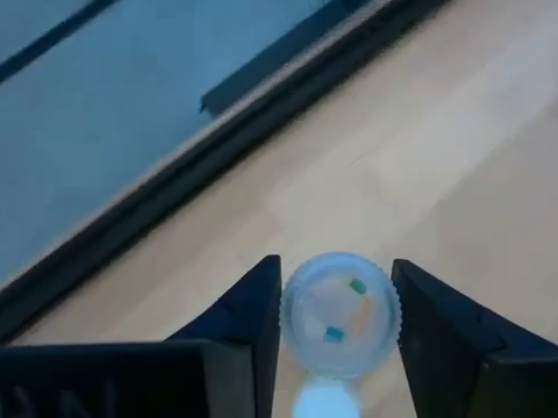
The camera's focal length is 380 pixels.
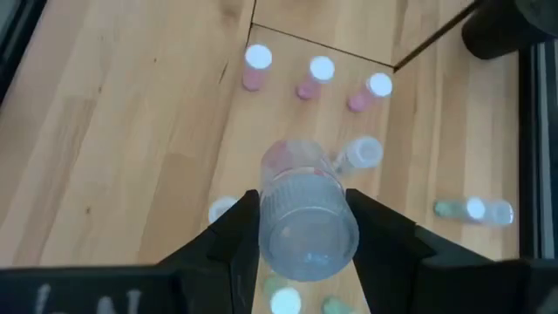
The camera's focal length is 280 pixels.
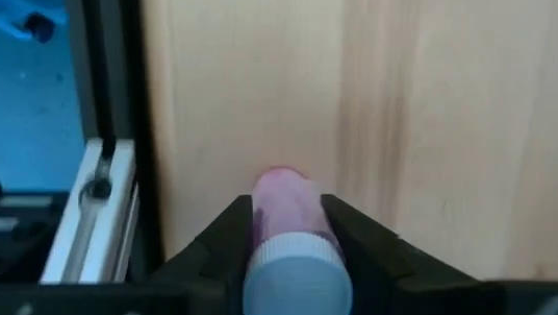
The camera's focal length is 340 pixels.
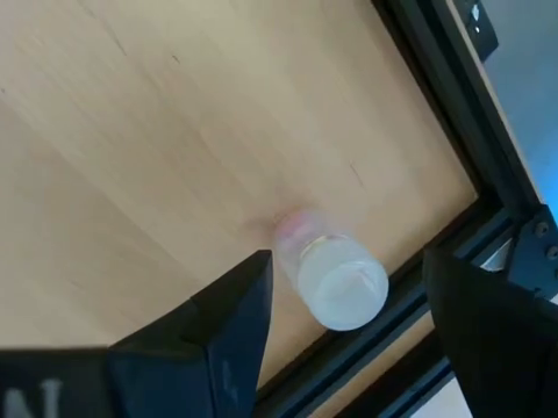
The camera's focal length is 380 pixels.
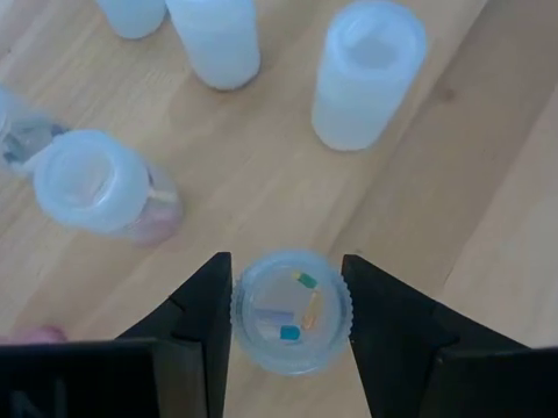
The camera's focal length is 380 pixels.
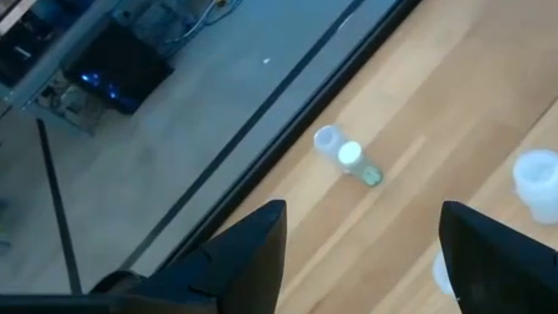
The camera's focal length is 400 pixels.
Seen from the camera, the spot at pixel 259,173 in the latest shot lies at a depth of 21.6in.
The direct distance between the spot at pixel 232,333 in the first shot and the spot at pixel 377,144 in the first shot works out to 7.6in.
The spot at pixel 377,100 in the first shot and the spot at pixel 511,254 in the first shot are 4.9in apart.
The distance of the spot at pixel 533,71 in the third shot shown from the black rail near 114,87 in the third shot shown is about 5.7in.
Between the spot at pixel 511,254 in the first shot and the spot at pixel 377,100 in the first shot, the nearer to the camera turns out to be the spot at pixel 511,254 in the first shot.
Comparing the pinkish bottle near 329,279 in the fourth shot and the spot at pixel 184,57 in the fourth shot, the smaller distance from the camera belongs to the pinkish bottle near 329,279 in the fourth shot.
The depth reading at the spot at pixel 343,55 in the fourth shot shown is 6.8in.
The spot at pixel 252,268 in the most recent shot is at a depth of 3.0in.
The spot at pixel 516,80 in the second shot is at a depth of 19.0in.
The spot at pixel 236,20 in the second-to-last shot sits 5.5in from the camera.
